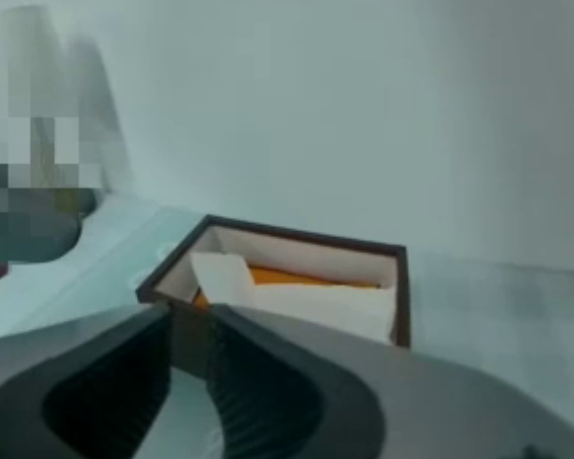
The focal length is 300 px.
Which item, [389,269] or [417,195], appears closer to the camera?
[389,269]

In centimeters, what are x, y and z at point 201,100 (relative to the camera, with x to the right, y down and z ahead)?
(-11.4, -17.9, 38.7)

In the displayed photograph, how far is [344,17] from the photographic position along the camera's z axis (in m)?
0.290

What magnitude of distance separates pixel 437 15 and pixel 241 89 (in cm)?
24.4

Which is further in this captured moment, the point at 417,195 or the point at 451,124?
the point at 417,195

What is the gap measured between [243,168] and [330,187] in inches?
4.83

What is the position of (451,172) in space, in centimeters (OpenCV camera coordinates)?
(19.5, -5.7, 35.7)

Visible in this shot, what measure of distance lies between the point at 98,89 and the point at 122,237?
0.271 m

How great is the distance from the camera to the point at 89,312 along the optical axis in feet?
1.027

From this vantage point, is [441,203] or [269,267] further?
[441,203]

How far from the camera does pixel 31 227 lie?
9.9cm

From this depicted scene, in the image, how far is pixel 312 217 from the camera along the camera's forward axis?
0.438m

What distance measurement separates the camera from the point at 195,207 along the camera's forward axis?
0.492 metres

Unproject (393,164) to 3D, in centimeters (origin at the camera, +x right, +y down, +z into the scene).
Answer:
(12.9, -7.2, 37.0)

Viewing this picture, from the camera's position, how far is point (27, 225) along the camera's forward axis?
0.317 ft

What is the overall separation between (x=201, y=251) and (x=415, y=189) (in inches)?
10.29

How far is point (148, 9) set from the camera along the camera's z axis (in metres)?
0.325

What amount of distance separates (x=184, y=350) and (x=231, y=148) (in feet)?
0.894

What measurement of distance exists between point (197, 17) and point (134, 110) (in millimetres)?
194

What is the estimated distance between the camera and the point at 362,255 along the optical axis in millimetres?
290

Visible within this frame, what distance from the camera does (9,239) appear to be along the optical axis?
0.092 meters
